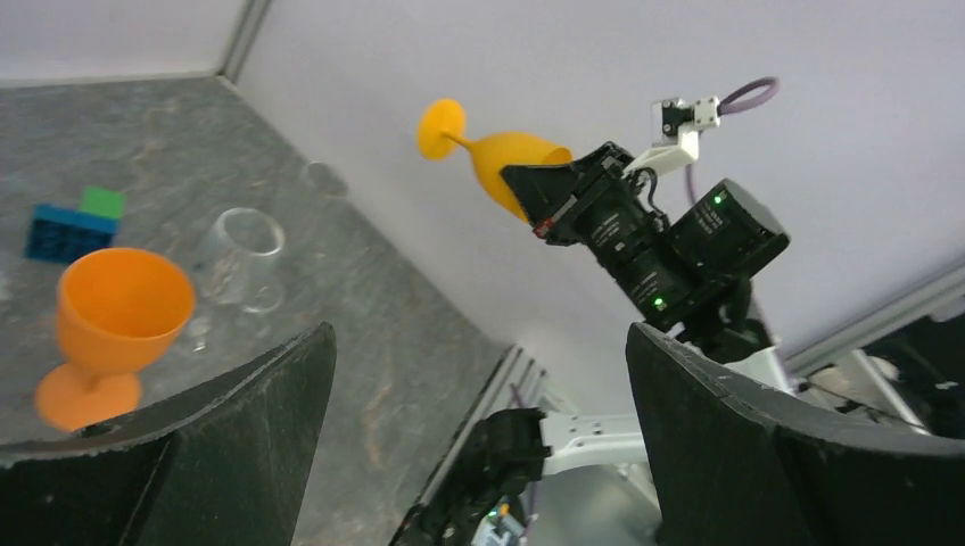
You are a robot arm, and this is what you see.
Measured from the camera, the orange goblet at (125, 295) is 40 centimeters away.
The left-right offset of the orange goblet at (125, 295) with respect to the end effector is 30 centimeters to the left.
